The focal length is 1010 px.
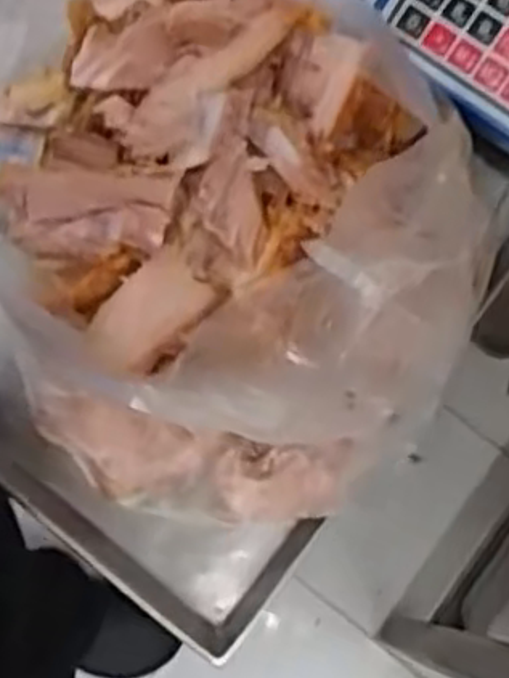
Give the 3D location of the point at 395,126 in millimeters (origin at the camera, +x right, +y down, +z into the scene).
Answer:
(76, -116, 543)

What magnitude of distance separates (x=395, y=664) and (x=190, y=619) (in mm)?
908

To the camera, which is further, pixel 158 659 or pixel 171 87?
pixel 158 659

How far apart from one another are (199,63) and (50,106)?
0.093m

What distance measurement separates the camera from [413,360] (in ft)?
1.509

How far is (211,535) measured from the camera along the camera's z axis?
539 millimetres

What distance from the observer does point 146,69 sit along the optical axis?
498 mm

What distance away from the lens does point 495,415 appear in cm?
144.4

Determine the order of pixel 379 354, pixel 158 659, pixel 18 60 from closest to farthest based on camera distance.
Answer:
pixel 379 354
pixel 18 60
pixel 158 659

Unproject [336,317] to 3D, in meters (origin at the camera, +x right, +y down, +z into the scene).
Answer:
(0.032, -0.009, 0.402)

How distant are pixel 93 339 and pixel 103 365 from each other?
0.017 metres

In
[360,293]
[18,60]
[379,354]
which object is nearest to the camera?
[360,293]

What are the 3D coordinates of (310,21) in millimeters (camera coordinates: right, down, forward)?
(29, -164, 512)

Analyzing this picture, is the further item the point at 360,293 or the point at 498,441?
the point at 498,441

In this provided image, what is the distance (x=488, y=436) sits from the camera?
4.715 feet

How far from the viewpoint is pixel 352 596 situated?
55.15 inches

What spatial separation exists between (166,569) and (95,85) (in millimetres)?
250

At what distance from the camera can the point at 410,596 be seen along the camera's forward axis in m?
1.371

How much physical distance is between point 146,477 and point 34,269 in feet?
0.390

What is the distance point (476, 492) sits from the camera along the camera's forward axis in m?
1.420

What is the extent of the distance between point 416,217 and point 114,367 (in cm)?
15.6

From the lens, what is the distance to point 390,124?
0.543m
